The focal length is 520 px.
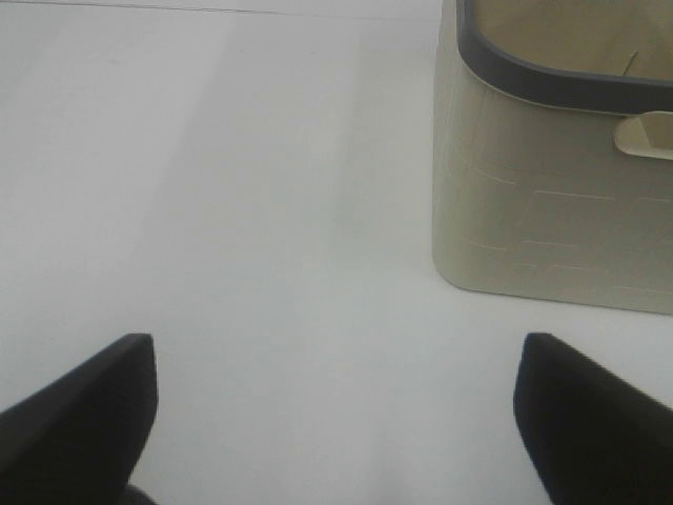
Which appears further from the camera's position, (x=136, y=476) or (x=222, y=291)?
(x=222, y=291)

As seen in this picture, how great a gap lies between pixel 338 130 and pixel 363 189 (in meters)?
0.084

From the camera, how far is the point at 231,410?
0.345m

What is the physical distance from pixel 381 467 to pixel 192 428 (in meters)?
0.121

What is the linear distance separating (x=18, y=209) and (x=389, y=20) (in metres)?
0.464

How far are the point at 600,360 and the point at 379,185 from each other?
224 mm

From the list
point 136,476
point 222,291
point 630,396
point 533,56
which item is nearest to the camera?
point 630,396

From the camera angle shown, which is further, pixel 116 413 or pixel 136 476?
pixel 136 476

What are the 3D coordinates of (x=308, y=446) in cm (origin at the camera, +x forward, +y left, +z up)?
(33.2, 1.8, -13.3)

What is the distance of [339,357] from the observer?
0.371m

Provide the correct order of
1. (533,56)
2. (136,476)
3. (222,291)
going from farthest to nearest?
(533,56)
(222,291)
(136,476)

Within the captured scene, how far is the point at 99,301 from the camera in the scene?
39.5 centimetres

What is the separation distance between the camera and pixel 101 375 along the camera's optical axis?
9.5 cm

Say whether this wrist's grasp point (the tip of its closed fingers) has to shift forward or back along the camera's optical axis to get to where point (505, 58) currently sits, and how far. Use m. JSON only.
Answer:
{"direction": "forward", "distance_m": 0.137}

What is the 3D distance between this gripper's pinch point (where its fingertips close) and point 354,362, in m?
0.255

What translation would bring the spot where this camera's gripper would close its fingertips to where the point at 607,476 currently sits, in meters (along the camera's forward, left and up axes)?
(-0.034, -0.044, -0.008)

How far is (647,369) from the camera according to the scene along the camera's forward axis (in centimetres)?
36.9

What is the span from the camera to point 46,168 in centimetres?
47.9

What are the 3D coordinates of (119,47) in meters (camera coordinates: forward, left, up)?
(0.603, 0.247, 0.212)

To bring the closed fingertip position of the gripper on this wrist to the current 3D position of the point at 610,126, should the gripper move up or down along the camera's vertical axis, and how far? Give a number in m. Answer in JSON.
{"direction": "up", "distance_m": 0.085}

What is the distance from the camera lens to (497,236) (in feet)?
1.141

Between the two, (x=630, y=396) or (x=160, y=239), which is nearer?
(x=630, y=396)

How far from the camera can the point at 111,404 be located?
98 millimetres

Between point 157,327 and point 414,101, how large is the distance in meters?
0.345

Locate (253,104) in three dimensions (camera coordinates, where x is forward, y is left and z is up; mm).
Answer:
(548, 86, 135)

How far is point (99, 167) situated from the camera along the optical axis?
481mm

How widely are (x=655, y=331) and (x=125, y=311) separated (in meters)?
0.388
